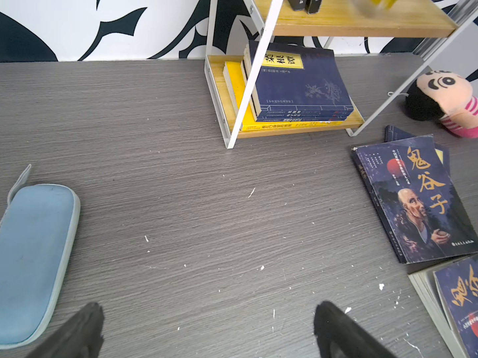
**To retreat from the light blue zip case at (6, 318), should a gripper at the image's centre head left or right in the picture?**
right

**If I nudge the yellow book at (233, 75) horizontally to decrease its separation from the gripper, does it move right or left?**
left

